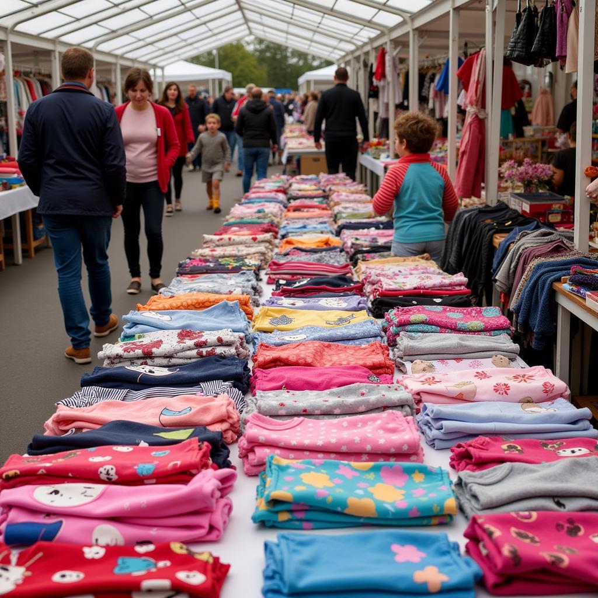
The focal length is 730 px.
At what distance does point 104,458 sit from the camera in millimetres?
1718

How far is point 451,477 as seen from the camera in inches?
72.1

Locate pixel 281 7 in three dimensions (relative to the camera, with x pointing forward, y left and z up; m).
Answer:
(13.76, 0.34, 5.48)

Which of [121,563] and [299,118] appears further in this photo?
[299,118]

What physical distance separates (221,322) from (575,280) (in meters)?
1.47

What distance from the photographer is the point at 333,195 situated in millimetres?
6840

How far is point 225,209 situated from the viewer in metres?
11.7

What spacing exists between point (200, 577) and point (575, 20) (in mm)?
3546

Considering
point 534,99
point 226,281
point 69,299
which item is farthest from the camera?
point 534,99

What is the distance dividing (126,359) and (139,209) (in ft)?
11.4

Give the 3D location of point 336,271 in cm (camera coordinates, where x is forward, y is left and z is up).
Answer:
(381, -20, 14)

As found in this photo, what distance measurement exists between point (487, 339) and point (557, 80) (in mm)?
9190

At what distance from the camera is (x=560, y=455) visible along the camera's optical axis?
1.79 meters

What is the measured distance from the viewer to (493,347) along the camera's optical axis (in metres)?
2.52

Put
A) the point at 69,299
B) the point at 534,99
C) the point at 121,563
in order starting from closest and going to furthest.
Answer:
the point at 121,563 < the point at 69,299 < the point at 534,99

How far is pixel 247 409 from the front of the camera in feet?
6.85

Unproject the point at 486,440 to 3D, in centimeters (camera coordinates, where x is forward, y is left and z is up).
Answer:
(184, -47, -36)

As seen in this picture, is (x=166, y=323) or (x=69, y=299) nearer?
(x=166, y=323)

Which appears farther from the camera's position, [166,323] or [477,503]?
[166,323]

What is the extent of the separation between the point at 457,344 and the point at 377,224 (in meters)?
2.90

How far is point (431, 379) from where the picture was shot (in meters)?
2.24

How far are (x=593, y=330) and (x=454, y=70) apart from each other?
3.16 metres

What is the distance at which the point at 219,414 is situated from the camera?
6.57ft
